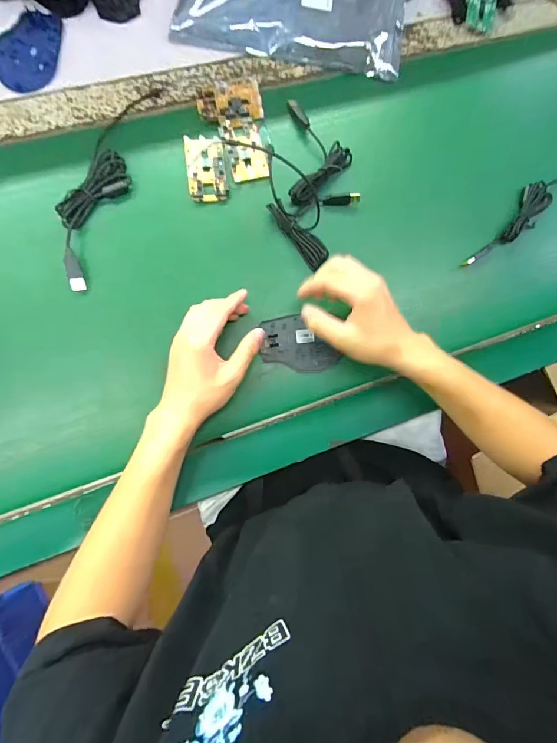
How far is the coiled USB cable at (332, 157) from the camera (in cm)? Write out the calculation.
Edge pixels: (289, 100), (310, 209)
Actual size ≈ 14.2 cm
Size in the image = sqrt((310 - 289)^2 + (209 - 100)^2) = 111 px
Focal length ≈ 380 px
Distance from the camera = focal length * actual size / size in the image = 380 * 14.2 / 111 = 48.6 cm
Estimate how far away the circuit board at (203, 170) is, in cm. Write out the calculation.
Edge pixels: (202, 136), (210, 203)
Actual size ≈ 8.3 cm
Size in the image = sqrt((210 - 202)^2 + (203 - 136)^2) = 67 px
Distance from the camera = focal length * actual size / size in the image = 380 * 8.3 / 67 = 47.1 cm
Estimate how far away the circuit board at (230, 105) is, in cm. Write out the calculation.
Edge pixels: (197, 109), (261, 99)
Actual size ≈ 8.4 cm
Size in the image = sqrt((261 - 197)^2 + (109 - 99)^2) = 65 px
Distance from the camera = focal length * actual size / size in the image = 380 * 8.4 / 65 = 49.1 cm
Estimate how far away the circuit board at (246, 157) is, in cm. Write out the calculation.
Edge pixels: (242, 119), (242, 184)
Actual size ≈ 8.1 cm
Size in the image = 184 - 119 = 65 px
Distance from the camera = focal length * actual size / size in the image = 380 * 8.1 / 65 = 47.4 cm
